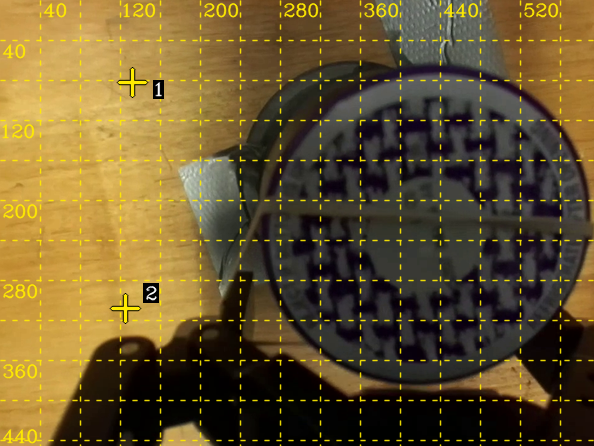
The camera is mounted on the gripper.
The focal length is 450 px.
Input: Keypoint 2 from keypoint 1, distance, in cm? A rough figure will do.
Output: approx. 12 centimeters
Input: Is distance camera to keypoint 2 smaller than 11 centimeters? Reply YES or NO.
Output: NO
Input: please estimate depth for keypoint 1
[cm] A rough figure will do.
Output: approx. 22 centimeters
